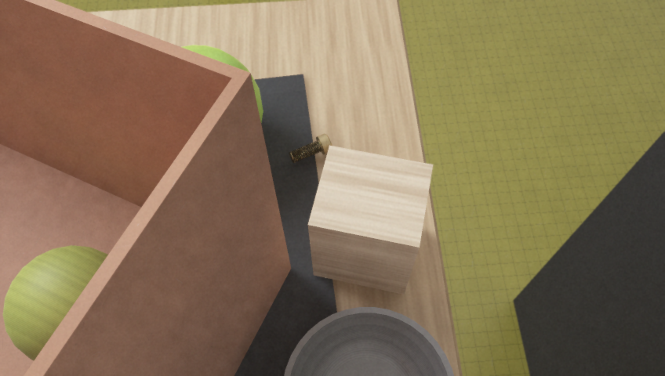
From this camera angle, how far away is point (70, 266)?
0.844 feet

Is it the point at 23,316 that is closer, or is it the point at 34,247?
the point at 23,316

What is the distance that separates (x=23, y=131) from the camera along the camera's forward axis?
317 mm

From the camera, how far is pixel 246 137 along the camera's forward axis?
19.0cm

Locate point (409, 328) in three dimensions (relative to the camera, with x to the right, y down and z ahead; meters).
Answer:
(0.038, 0.070, 0.281)

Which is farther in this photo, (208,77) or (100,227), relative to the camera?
(100,227)

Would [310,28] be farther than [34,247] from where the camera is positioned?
Yes

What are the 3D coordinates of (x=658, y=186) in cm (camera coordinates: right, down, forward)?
(38.4, -0.2, 66.7)

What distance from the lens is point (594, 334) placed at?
852 millimetres

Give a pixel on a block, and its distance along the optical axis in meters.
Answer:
(368, 218), 0.262 meters

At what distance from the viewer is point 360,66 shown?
39.6 cm

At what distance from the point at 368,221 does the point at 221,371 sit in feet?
0.331

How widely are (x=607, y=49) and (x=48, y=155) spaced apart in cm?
156.3

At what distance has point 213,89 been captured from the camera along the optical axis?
0.184m

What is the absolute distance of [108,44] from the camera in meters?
0.189

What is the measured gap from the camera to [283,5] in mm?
425

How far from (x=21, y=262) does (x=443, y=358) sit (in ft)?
0.786

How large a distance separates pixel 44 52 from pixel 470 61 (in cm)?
143.0
